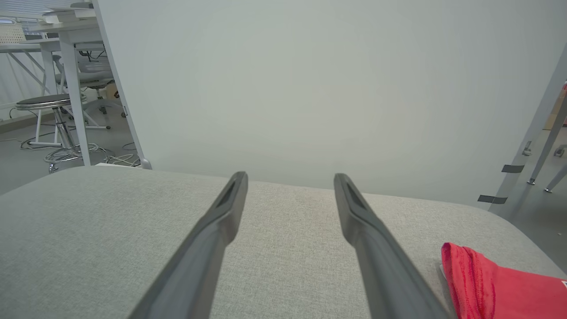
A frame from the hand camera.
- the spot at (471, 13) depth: 16.0 inches
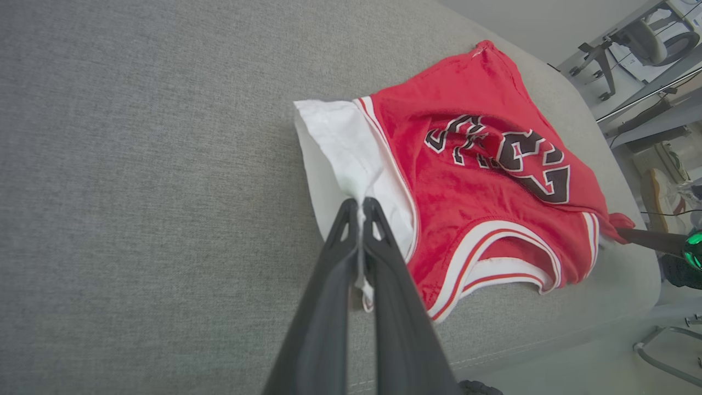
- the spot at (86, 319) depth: 4.8 inches
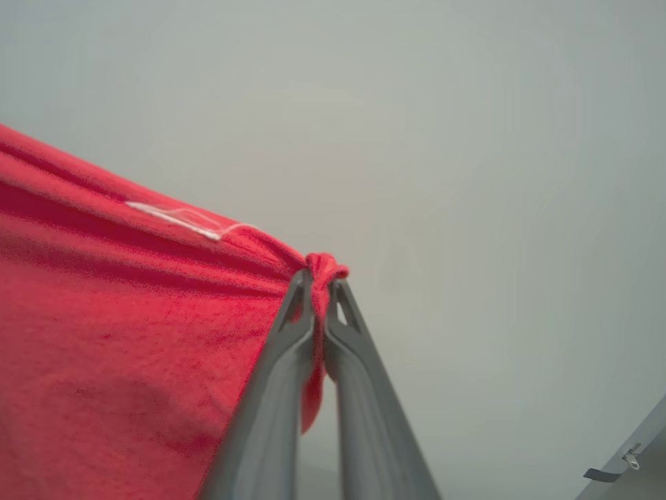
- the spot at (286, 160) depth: 15.2 inches
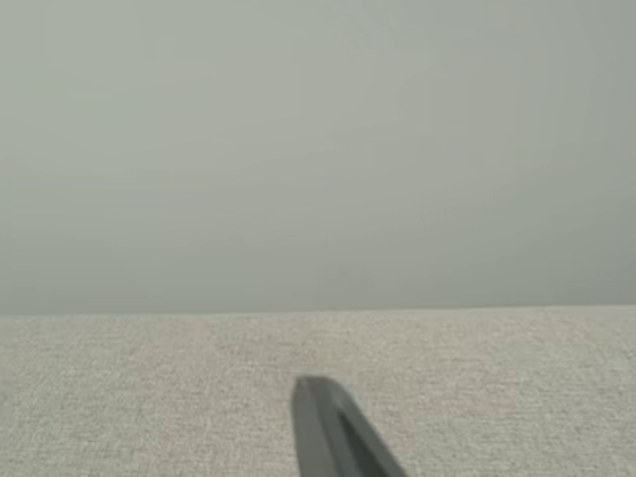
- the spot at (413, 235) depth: 25.7 inches
